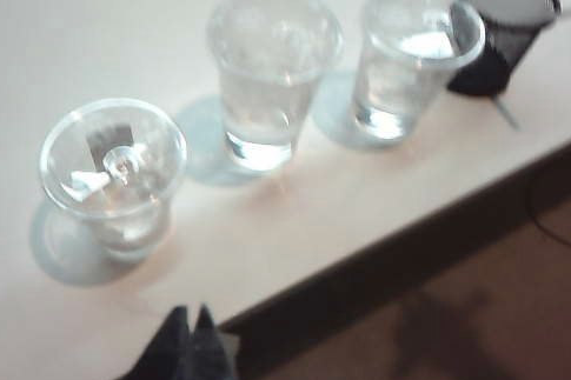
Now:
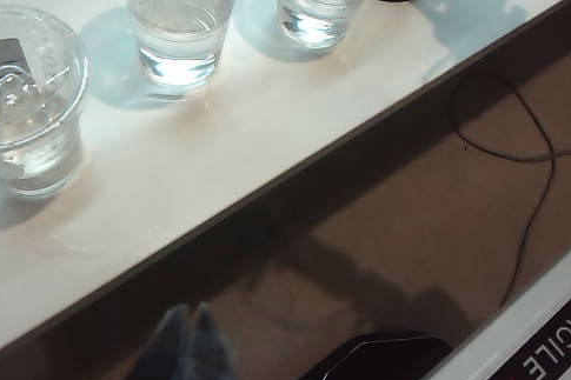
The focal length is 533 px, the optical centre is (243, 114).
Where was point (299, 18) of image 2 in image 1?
[371, 112]
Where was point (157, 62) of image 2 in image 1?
[240, 146]
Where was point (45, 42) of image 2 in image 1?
[152, 130]
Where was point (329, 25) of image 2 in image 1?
[399, 119]
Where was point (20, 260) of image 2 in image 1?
[110, 315]
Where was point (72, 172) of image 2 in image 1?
[159, 238]
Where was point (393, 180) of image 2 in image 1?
[465, 266]
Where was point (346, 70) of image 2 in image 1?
[414, 162]
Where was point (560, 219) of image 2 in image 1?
out of view
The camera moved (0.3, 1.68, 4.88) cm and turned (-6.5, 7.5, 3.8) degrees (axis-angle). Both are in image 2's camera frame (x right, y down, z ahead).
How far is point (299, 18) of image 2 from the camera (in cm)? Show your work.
Match in image 1: (371, 112)
Lens distortion: small
Without the rotation = (371, 112) rotated by (6.5, -7.5, -3.8) degrees = (297, 46)
Disparity in y = 46 - 18 = 28 px
Pixels from centre = 46 - 114 = -68 px
Depth = (focal length * move down - pixels from centre * move ahead) / disparity = (533 * 1.68 - (-68) * 4.88) / 28 = (895.44 - (-331.84)) / 28 = 1227.28 / 28 = 43.8 cm
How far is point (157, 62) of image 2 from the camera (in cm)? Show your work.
Match in image 1: (240, 146)
Lens distortion: small
Without the rotation = (240, 146) rotated by (6.5, -7.5, -3.8) degrees = (170, 88)
Disparity in y = 88 - 62 = 26 px
Pixels from centre = 88 - 114 = -26 px
Depth = (focal length * move down - pixels from centre * move ahead) / disparity = (533 * 1.68 - (-26) * 4.88) / 26 = (895.44 - (-126.88)) / 26 = 1022.32 / 26 = 39.3 cm
